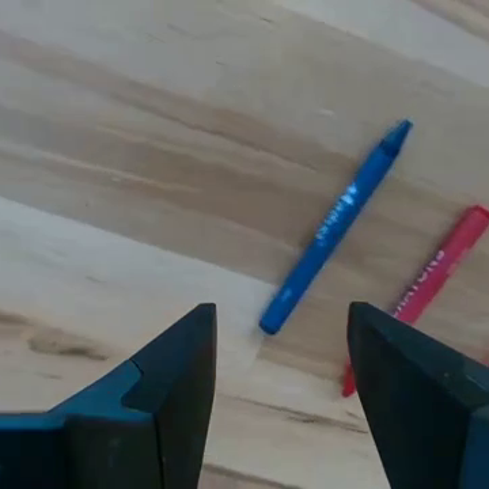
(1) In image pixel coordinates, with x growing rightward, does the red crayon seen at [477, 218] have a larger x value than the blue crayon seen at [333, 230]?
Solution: yes
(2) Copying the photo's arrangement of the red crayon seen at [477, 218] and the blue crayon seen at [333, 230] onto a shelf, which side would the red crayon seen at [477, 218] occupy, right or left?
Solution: right
